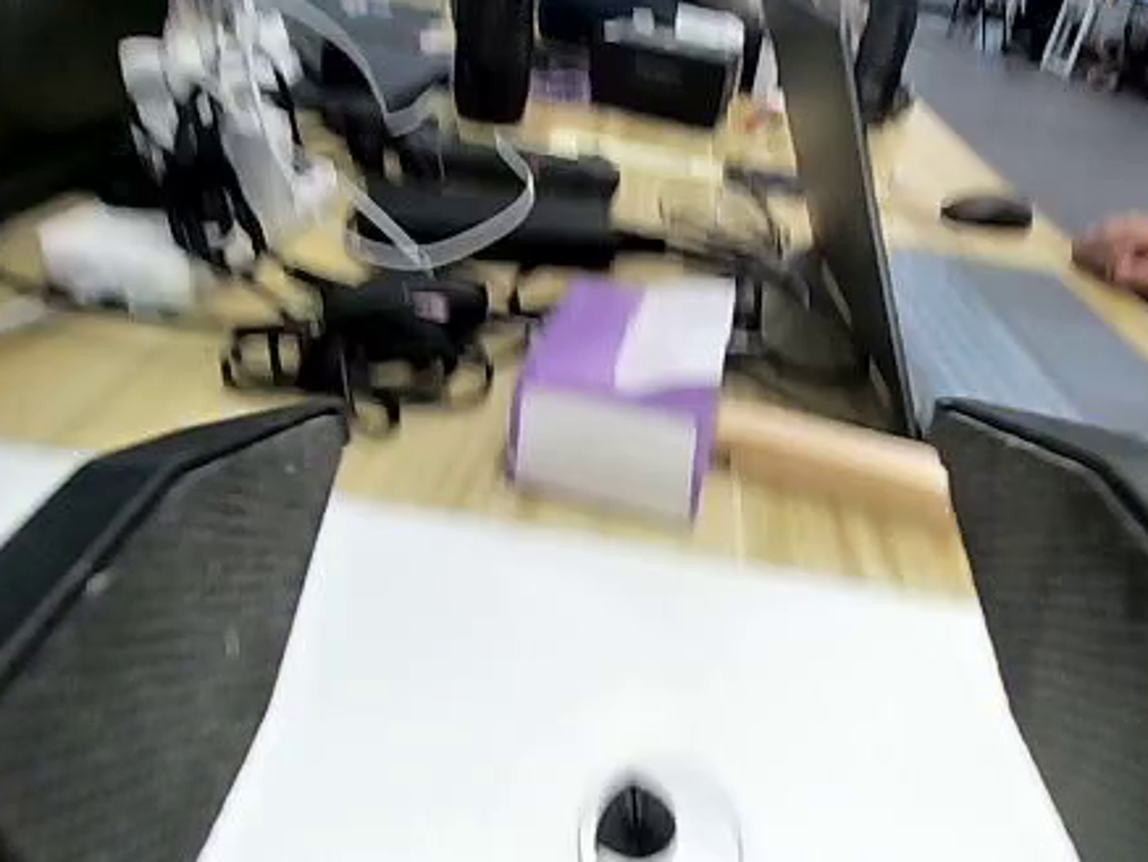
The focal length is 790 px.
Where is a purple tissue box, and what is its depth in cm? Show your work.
Pixel: (616, 403)
Edge pixels: (523, 372), (715, 402)
Size in the image = sqrt((715 - 523)^2 + (402 - 372)^2) = 194 px
True size: about 9.4 cm
Distance = focal length * true size / size in the image = 790 * 9.4 / 194 = 38.3 cm
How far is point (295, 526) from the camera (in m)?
0.09
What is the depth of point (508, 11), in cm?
90.9
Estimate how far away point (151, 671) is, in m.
0.07
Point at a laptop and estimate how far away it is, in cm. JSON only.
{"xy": [947, 329], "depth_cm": 63.0}
